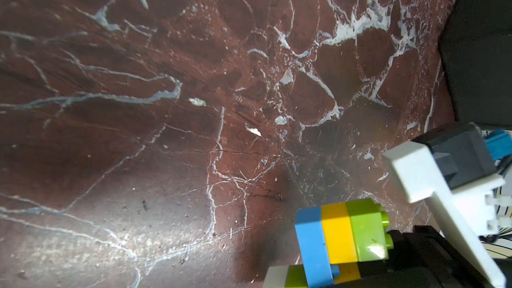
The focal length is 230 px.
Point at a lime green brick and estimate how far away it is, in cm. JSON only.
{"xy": [370, 221], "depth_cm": 17.0}
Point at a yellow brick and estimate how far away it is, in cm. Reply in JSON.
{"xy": [336, 224], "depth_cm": 17.3}
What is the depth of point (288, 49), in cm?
17.7
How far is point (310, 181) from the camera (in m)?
0.230
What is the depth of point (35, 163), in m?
0.108
